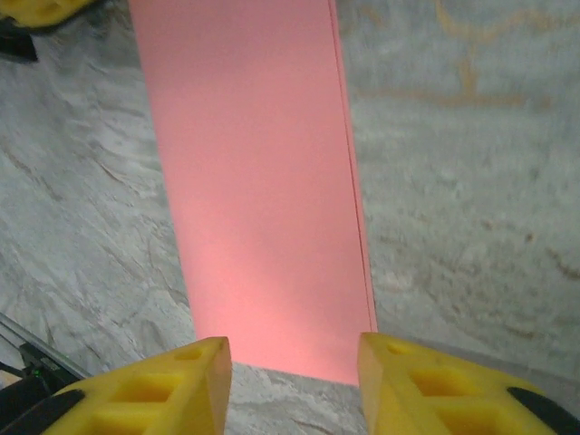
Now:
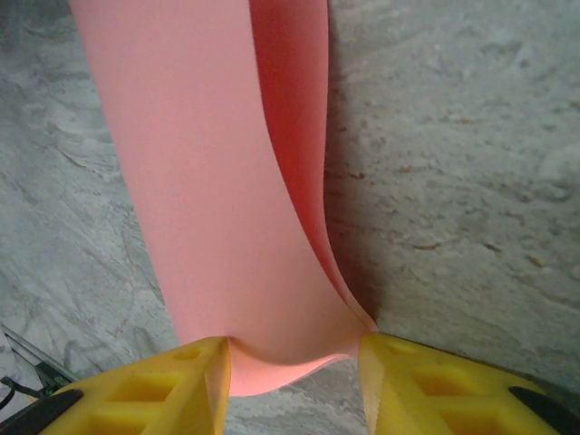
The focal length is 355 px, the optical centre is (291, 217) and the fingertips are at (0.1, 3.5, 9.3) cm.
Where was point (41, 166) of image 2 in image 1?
[74, 171]
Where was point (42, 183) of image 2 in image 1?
[71, 185]
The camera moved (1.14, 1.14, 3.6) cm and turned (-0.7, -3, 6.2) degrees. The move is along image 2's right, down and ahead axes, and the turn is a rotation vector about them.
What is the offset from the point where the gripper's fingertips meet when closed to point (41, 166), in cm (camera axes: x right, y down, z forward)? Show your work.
Same point in image 1: (74, 171)
Lens distortion: small
Without the rotation = (74, 171) rotated by (0.7, 3, -6.2) degrees = (95, 190)
Shift in x = 95 - 41 = 54 px
Pixels from centre = 95 - 291 = -196 px
Depth = (focal length * move right - pixels from centre * move ahead) / shift = (355 * 1.14 - (-196) * 3.6) / 54 = (404.7 - (-705.6)) / 54 = 1110.3 / 54 = 20.6 cm
Right of the camera ≈ -14.7 cm
Down from the camera ≈ -3.0 cm
From the fingertips = (right, down, depth) - fingertips = (-14.7, -3.0, 20.6) - (0.1, 3.5, 9.3) = (-14.8, -6.5, 11.3) cm
If I closed now, would that point be between the fingertips? no
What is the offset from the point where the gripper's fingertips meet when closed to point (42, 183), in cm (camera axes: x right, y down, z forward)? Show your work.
Same point in image 1: (71, 185)
Lens distortion: small
Without the rotation = (71, 185) rotated by (0.7, 3, -6.2) degrees = (93, 204)
Shift in x = 93 - 42 = 51 px
Pixels from centre = 93 - 291 = -198 px
Depth = (focal length * move right - pixels from centre * move ahead) / shift = (355 * 1.14 - (-198) * 3.6) / 51 = (404.7 - (-712.8)) / 51 = 1117.5 / 51 = 21.9 cm
Right of the camera ≈ -15.5 cm
Down from the camera ≈ -2.2 cm
From the fingertips = (right, down, depth) - fingertips = (-15.5, -2.2, 21.9) - (0.1, 3.5, 9.3) = (-15.6, -5.7, 12.6) cm
If I closed now, would that point be between the fingertips? no
